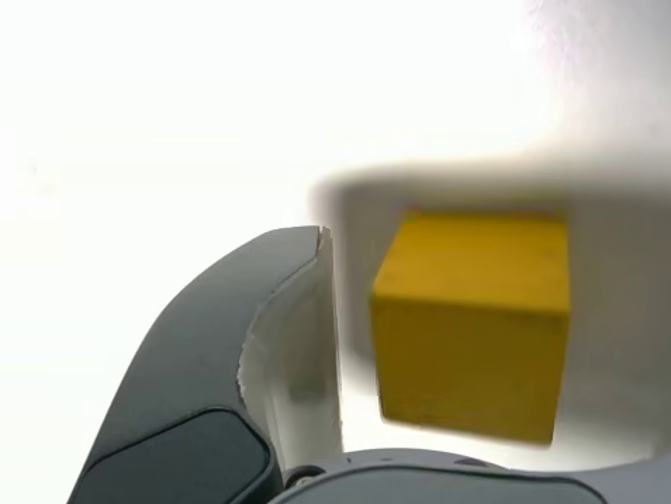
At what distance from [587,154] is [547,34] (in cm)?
2.8

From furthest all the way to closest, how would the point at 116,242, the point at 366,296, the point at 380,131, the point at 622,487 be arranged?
1. the point at 116,242
2. the point at 366,296
3. the point at 380,131
4. the point at 622,487

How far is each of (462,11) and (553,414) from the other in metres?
0.091

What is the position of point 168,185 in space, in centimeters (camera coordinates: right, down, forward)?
(-5.2, -2.1, 17.2)

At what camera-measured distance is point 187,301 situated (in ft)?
0.308

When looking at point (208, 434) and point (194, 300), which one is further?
point (194, 300)

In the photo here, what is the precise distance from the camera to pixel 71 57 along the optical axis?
0.159 meters

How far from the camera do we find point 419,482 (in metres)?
0.057

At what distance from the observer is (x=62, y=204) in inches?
7.54

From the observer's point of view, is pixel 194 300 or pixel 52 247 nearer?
pixel 194 300

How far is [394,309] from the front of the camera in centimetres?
12.2

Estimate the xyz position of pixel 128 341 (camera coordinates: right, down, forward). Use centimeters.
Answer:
(-8.4, 3.6, 22.0)

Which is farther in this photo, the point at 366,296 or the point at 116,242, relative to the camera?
the point at 116,242

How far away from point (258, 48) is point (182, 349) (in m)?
0.087

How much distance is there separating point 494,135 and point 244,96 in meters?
0.066

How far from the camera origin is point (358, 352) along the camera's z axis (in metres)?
0.183

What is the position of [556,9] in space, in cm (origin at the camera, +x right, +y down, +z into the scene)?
(4.5, -5.0, 11.6)

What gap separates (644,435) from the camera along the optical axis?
0.537 ft

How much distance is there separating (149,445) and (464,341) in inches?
2.88

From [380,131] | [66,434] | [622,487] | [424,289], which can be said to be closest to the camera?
[622,487]

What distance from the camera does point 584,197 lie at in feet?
0.438

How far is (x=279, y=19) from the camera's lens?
13.5 cm

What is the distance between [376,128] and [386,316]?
0.161 ft
